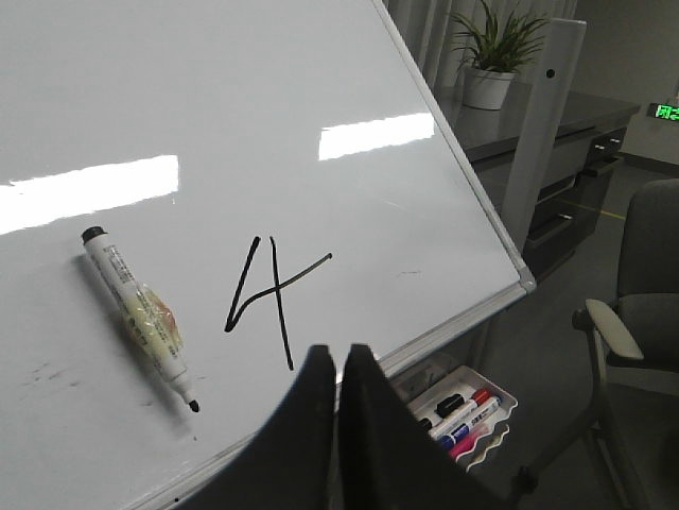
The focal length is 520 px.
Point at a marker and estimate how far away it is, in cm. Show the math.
Pixel: (150, 321)
Edges: (88, 229), (190, 382)
Apparent span = √((190 - 88)² + (382 - 229)²) = 184 px
True span ≈ 11.3 cm
Depth = focal length · true span / apparent span = 520 · 11.3 / 184 = 31.9 cm
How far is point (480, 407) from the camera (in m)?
0.658
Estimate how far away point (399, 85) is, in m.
0.635
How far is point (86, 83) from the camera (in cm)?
38.5
